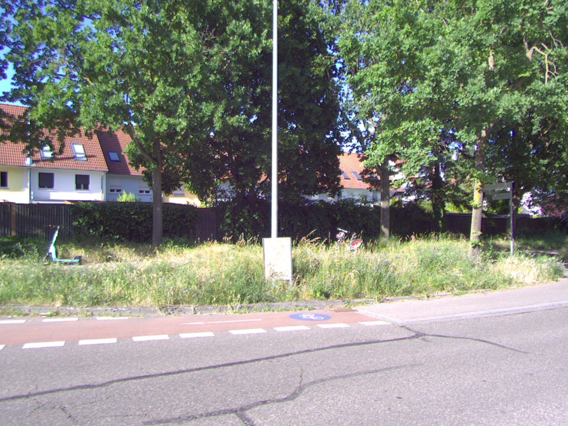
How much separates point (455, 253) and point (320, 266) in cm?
499

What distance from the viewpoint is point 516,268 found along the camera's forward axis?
12.6 meters

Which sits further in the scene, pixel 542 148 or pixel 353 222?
pixel 542 148

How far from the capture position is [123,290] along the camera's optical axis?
8182 mm

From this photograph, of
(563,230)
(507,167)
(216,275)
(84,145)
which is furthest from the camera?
(563,230)

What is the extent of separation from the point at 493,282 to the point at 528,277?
6.08ft

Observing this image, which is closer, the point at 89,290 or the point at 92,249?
the point at 89,290

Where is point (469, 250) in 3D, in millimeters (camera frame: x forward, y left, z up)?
(13256, -5492, -1077)

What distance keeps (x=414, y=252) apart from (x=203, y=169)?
11077 millimetres

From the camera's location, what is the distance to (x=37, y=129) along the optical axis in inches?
553

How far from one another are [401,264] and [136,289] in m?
6.19

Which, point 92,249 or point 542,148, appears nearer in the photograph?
point 92,249

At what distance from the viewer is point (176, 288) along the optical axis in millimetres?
8058

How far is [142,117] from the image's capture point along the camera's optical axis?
1360 cm

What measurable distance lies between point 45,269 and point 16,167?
27086mm

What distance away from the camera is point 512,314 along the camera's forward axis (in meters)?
7.73

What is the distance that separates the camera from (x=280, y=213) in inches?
913

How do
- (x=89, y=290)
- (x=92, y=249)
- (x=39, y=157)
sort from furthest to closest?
(x=39, y=157) > (x=92, y=249) > (x=89, y=290)

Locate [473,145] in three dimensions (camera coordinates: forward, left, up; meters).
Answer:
(13.07, -5.50, 1.89)

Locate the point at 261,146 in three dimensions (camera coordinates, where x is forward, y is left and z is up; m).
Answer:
(17.08, 0.93, 2.56)

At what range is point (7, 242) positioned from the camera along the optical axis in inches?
532

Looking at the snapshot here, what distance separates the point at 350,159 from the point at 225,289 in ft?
183

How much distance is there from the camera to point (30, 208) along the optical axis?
16.2 metres
